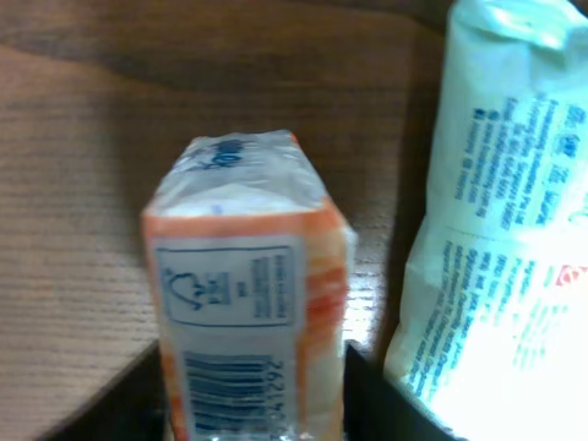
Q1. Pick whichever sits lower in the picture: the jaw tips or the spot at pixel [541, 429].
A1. The spot at pixel [541, 429]

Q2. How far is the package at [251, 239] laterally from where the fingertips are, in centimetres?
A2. 0.1 centimetres right

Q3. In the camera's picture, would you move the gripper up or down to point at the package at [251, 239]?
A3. Up

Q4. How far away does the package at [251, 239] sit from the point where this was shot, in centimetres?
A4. Roughly 4.5 centimetres

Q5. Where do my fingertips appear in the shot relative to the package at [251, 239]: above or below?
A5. Below

